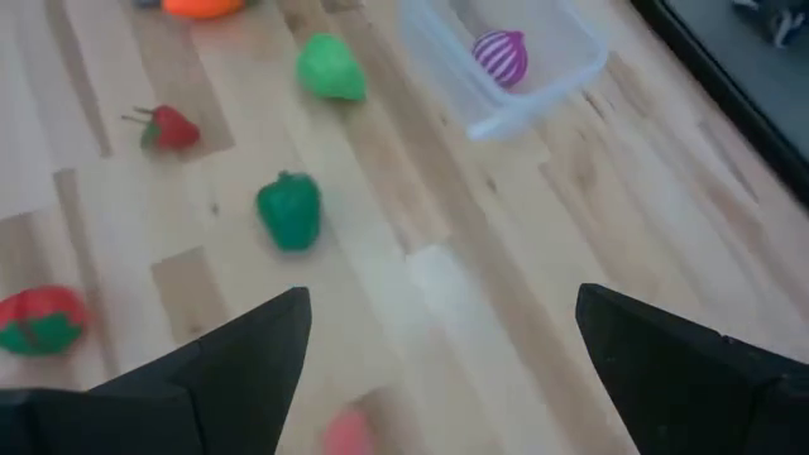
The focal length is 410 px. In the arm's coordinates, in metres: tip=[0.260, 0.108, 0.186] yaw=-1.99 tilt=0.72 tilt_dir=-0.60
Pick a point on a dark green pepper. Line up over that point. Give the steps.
Dark green pepper: at (287, 200)
Where the gripper would land: (376, 350)
Offset right in the picture ≈ -0.069 m
Offset up in the picture ≈ 0.098 m
Picture right, in the arm's axes = (cos(yaw), sin(yaw)) = (cos(-1.99), sin(-1.99)) = (-0.407, -0.913)
Picture up, in the arm's axes = (-sin(yaw), cos(yaw)) = (0.913, -0.407)
Move = offset right × picture right + offset up × picture up = -0.069 × (-0.407, -0.913) + 0.098 × (0.913, -0.407) = (0.118, 0.023) m
Target = tip + move = (0.260, 0.108) + (0.118, 0.023) = (0.378, 0.131) m
Distance to move = √(0.118² + 0.023²) = 0.120 m
Lined up before the move (within 0.02 m)? 0.120 ≥ 0.02, so no
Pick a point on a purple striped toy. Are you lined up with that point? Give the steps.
Purple striped toy: at (498, 51)
Where the gripper would land: (376, 350)
Offset right in the picture ≈ 0.102 m
Offset up in the picture ≈ 0.264 m
Picture right, in the arm's axes = (cos(yaw), sin(yaw)) = (cos(-1.99), sin(-1.99)) = (-0.407, -0.913)
Picture up, in the arm's axes = (-sin(yaw), cos(yaw)) = (0.913, -0.407)
Move = offset right × picture right + offset up × picture up = 0.102 × (-0.407, -0.913) + 0.264 × (0.913, -0.407) = (0.200, -0.201) m
Target = tip + move = (0.260, 0.108) + (0.200, -0.201) = (0.460, -0.093) m
Distance to move = √(0.200² + (-0.201)²) = 0.284 m
Lined up (within 0.02 m)? 0.284 ≥ 0.02, so no
